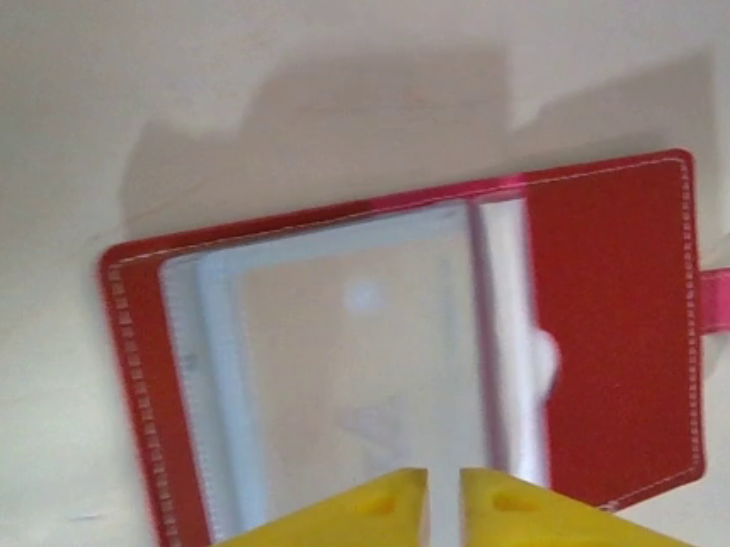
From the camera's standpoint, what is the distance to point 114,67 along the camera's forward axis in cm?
13.0

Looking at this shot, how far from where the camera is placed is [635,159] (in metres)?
0.178

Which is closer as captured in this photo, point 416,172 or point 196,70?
point 196,70

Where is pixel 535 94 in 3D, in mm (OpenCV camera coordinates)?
(44, -46, 168)

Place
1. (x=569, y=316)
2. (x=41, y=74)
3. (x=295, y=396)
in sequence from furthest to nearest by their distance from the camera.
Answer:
(x=569, y=316) → (x=295, y=396) → (x=41, y=74)

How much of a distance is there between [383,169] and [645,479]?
0.409 ft

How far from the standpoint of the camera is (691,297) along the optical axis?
0.626 feet

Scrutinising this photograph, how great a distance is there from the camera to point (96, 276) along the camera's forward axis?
135mm

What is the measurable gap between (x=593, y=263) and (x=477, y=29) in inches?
2.69

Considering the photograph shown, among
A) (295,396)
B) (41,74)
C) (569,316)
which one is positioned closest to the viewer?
(41,74)

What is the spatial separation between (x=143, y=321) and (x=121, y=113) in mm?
40

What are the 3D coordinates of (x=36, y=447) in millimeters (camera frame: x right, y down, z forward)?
(-63, 34, 137)

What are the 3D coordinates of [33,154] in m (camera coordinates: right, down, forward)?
(-0.060, -0.022, 0.128)

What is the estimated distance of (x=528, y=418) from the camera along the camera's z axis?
17.5cm

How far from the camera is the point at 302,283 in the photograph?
14.6 cm

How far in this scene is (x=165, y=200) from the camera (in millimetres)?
138

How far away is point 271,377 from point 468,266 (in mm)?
53

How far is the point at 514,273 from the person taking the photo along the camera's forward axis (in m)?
0.167

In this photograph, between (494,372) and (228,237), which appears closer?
(228,237)

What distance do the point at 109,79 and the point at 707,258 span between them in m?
0.176

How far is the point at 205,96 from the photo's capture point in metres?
0.137

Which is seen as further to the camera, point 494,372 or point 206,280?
point 494,372
